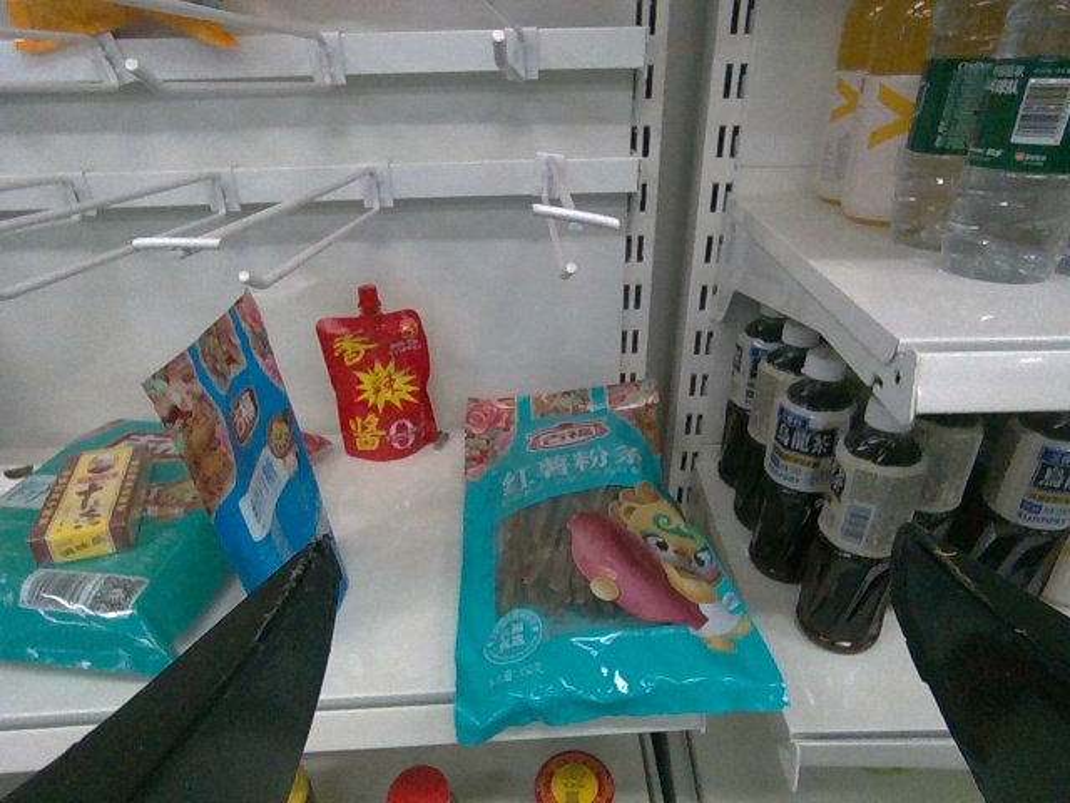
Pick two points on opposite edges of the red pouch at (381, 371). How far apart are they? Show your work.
True span: about 9.3 cm
Opposite edges: (332, 383), (428, 360)
Span in pixels = sqrt((428 - 332)^2 + (383 - 360)^2) = 99 px
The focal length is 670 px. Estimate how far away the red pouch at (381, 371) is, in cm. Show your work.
Distance from the camera = focal length * true span / span in pixels = 670 * 9.3 / 99 = 62.9 cm
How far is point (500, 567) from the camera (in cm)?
50.6
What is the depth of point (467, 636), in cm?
45.6
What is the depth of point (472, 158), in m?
0.591
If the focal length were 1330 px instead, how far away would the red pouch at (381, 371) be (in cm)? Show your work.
Distance from the camera = focal length * true span / span in pixels = 1330 * 9.3 / 99 = 124.9 cm
